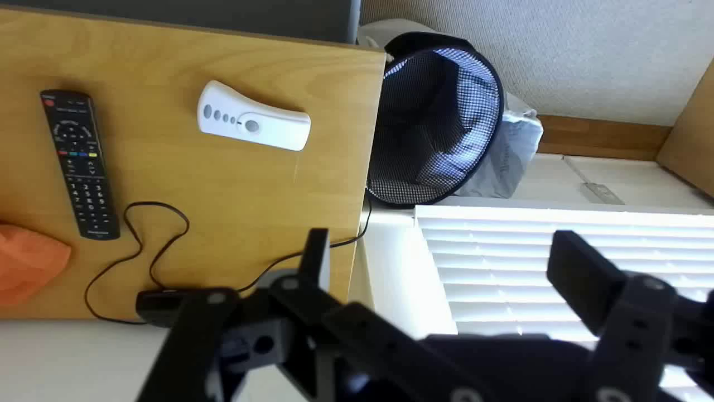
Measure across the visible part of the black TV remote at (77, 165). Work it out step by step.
Physical size ≈ 5.4 cm
Edge pixels: (61, 170), (103, 158)
Size in pixels = sqrt((103 - 61)^2 + (170 - 158)^2) = 44 px
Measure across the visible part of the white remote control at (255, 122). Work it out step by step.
Physical size ≈ 13.0 cm
Edge pixels: (198, 102), (305, 141)
Size in pixels = sqrt((305 - 198)^2 + (141 - 102)^2) = 114 px
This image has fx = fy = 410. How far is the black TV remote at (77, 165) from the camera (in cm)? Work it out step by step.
Distance = focal length * physical size / size in pixels = 410 * 5.4 / 44 = 50.3 cm
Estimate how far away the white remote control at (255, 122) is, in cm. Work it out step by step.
Distance = focal length * physical size / size in pixels = 410 * 13.0 / 114 = 46.8 cm
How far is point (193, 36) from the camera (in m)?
0.456
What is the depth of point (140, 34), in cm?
45.1
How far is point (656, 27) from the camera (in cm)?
116.9
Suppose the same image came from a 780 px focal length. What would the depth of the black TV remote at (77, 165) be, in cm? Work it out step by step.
Distance = focal length * physical size / size in pixels = 780 * 5.4 / 44 = 95.7 cm
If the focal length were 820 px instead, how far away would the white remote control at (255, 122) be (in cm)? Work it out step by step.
Distance = focal length * physical size / size in pixels = 820 * 13.0 / 114 = 93.5 cm
